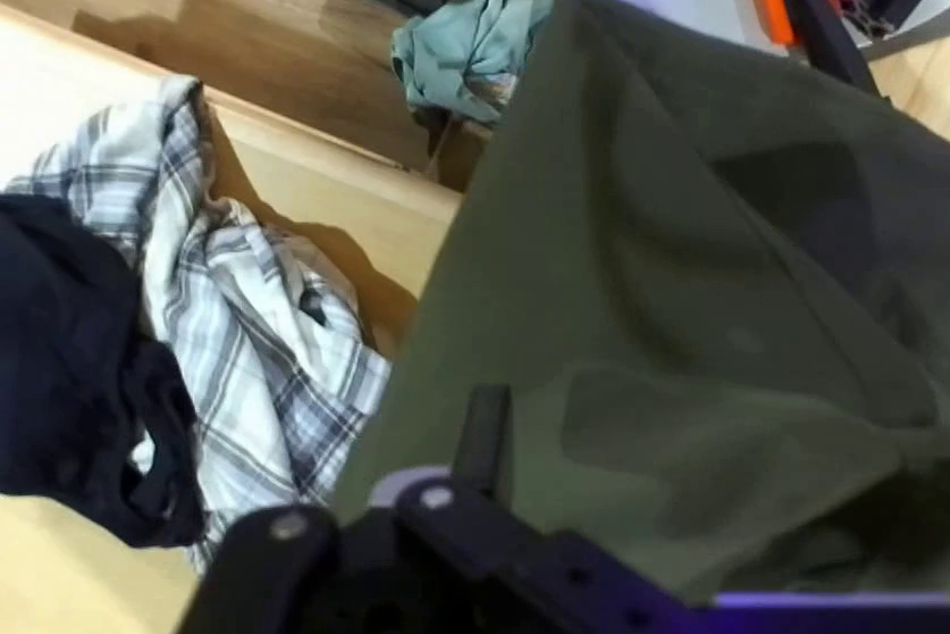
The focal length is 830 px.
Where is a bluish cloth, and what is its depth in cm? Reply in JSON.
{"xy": [462, 47], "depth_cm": 87.0}
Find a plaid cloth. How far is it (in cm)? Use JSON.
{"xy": [250, 308], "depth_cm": 57.1}
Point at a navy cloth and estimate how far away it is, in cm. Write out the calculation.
Location: (14, 373)
Endpoints: (28, 197), (28, 494)
Span in the image = 494 - 197 = 297 px
True span ≈ 21.7 cm
Distance from the camera = focal length · true span / span in the image = 830 · 21.7 / 297 = 60.6 cm
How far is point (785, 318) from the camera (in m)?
0.17
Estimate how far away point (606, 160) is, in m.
0.18
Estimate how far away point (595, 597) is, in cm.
8.8
